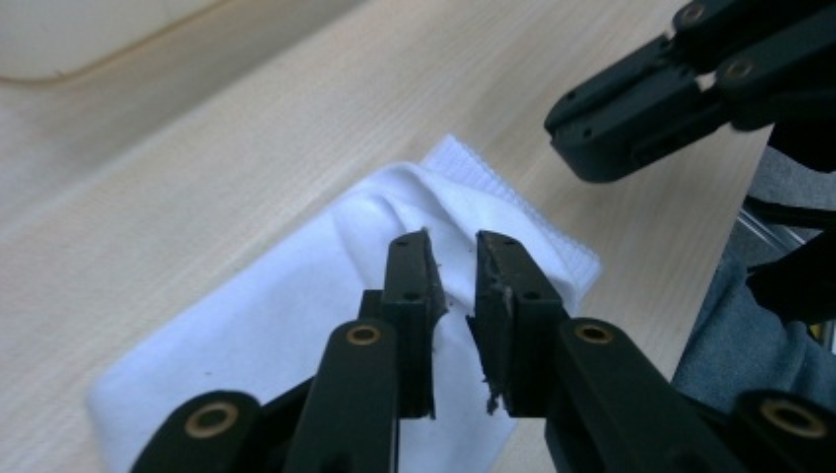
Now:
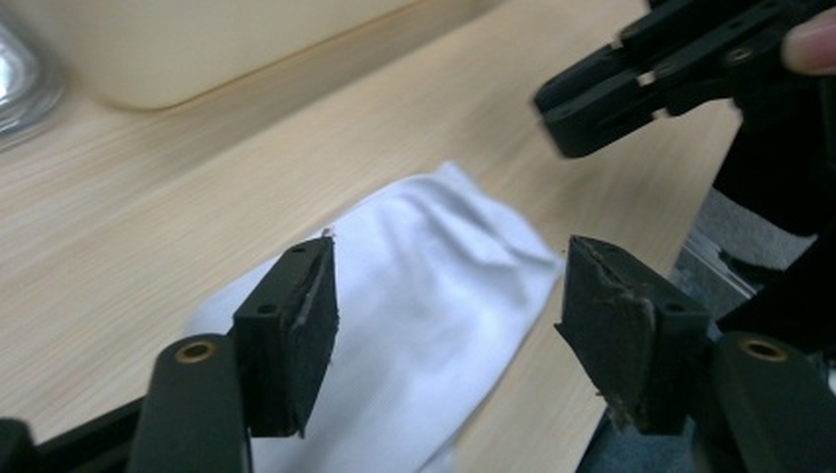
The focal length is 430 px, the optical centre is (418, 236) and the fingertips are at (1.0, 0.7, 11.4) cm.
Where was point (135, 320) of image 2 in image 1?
[42, 380]
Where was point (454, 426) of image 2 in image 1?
out of view
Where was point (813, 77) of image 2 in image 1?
out of view
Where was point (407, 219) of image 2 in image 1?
[376, 230]
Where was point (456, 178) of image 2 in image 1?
[458, 158]
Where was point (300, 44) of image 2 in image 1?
out of view
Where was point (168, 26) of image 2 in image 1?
out of view
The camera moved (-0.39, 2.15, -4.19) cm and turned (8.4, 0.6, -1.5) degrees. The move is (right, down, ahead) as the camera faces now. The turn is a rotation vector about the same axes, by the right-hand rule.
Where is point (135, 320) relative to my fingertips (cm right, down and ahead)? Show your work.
Match in image 1: (42, 380)
Lens distortion: small
With the camera's turn undone = (42, 380) rotated by (-8.4, -0.6, 1.5) degrees = (5, 445)
Disparity in x = 5 − 135 = -130 px
Pixels from centre = 5 − 418 = -413 px
Depth = (focal length × move right − pixels from centre × move ahead) ÷ disparity = (430 × (-0.39) − (-413) × (-4.19)) ÷ (-130) = (-167.7 − 1730.47) ÷ (-130) = -1898.17 ÷ (-130) = 14.6 cm
Right of the camera = (x − centre x) × depth ÷ focal length = (135 − 418) × 14.6 ÷ 430 = -9.6 cm
Down from the camera = (y − centre y) × depth ÷ focal length = (320 − 236) × 14.6 ÷ 430 = 2.9 cm
Offset = (right, down, depth) − fingertips = (-9.6, 2.9, 14.6) − (1.0, 0.7, 11.4) = (-10.6, 2.2, 3.2) cm
Between the fingers? no
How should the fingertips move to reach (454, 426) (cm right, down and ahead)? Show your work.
Match in image 1: out of view, so can't triangulate
Depth ≈ 14.0 cm
Right of the camera = (x − centre x) × depth ÷ focal length = (454 − 418) × 14.0 ÷ 430 = 1.2 cm
Down from the camera = (y − centre y) × depth ÷ focal length = (426 − 236) × 14.0 ÷ 430 = 6.2 cm
Offset = (right, down, depth) − fingertips = (1.2, 6.2, 14.0) − (1.0, 0.7, 11.4) = (0.2, 5.5, 2.6) cm
Between the fingers? no
